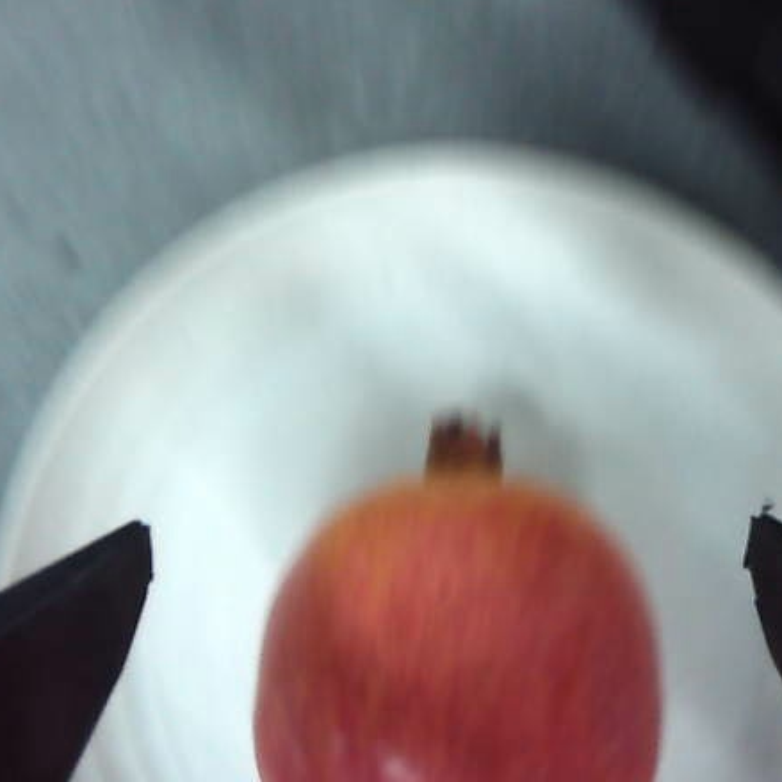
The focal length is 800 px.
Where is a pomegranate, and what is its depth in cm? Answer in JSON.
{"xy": [460, 642], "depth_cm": 12.1}
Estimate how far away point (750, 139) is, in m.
0.199
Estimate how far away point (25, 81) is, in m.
0.209
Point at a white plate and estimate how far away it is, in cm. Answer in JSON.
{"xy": [310, 355], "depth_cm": 19.7}
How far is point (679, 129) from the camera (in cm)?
20.0
